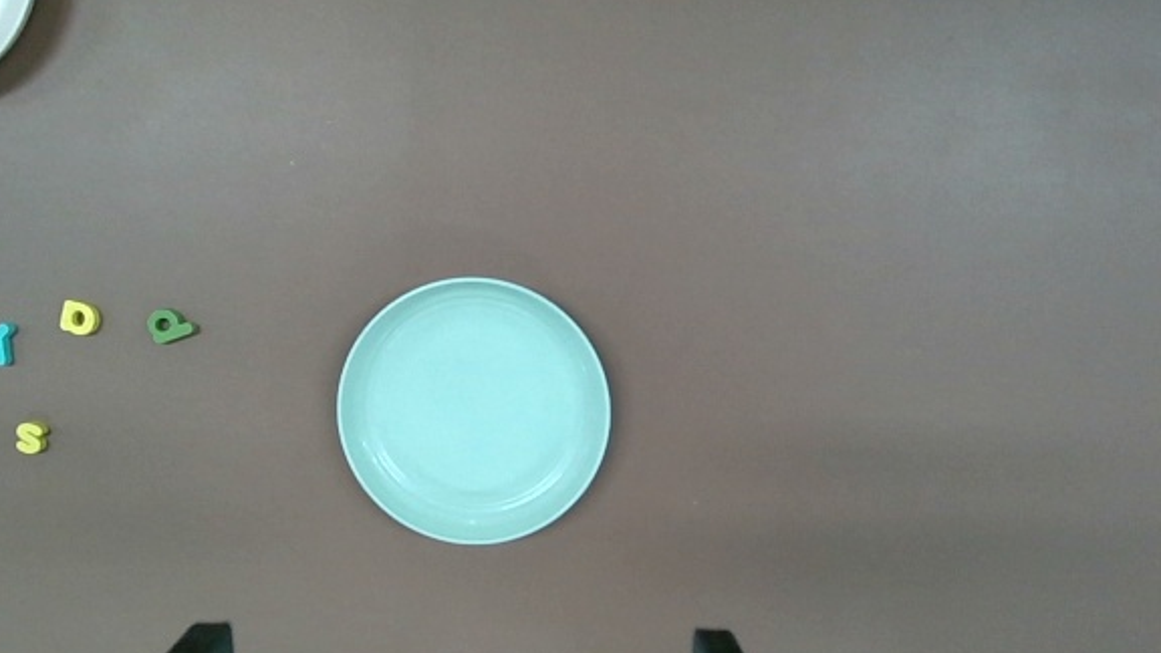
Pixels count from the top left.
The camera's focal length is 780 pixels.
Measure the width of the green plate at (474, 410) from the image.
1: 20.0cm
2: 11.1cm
1
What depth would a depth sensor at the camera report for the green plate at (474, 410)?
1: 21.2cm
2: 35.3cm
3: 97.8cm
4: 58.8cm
4
